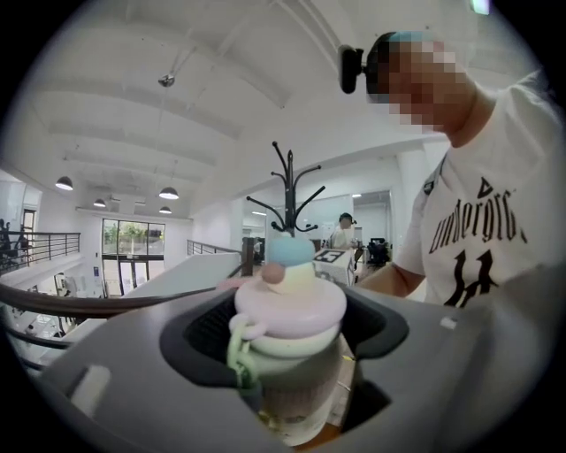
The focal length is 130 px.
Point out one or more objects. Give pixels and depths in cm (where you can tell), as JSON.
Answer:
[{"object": "pale lilac lid", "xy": [291, 303], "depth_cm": 7.7}, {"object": "blue knob", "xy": [291, 250], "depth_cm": 8.7}, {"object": "drink container", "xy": [289, 372]}]

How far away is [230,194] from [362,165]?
3.114 metres

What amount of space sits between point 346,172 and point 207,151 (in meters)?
3.686

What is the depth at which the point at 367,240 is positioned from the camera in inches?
173.83

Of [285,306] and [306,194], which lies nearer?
[285,306]

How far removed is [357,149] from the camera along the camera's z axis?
1.138 meters

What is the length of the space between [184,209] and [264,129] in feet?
16.780

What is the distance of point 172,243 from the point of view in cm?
478.3

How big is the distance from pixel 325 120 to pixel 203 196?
4.005 meters

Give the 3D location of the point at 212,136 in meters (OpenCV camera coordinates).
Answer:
(-1.714, -2.059, 2.571)

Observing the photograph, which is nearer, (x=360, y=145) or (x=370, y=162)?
(x=360, y=145)

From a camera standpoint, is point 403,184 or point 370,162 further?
point 370,162

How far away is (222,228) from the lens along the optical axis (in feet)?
10.957

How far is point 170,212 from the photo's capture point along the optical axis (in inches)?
171.62

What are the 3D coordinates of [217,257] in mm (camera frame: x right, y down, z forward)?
(-1149, 572, 2087)

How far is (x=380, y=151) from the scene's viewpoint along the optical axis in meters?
1.077

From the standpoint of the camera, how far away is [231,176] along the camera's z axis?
107.89 inches

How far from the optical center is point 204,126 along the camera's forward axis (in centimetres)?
222.4
